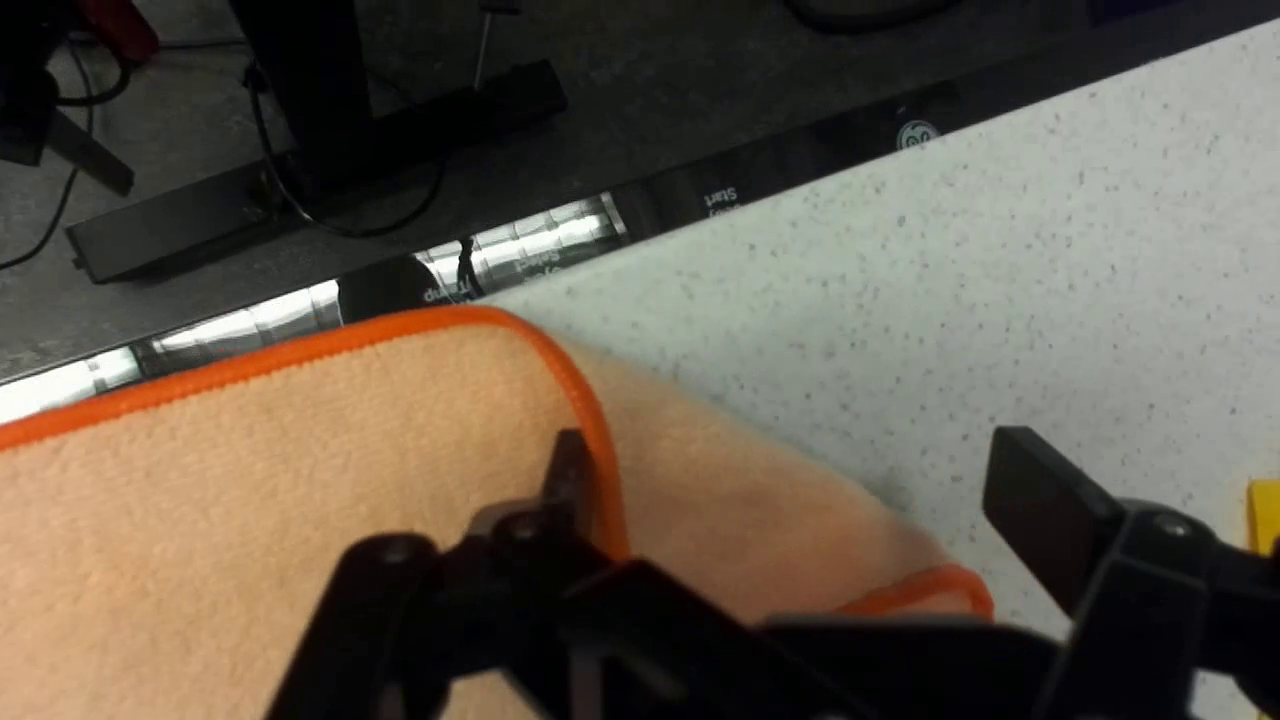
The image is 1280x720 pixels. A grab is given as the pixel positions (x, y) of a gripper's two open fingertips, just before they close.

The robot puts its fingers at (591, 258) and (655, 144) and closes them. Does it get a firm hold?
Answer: No

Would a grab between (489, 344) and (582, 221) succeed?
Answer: No

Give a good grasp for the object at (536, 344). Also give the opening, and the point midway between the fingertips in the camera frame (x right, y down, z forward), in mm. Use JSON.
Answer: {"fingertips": [[455, 417], [615, 275]], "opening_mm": 50, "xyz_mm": [-24, -4, 169]}

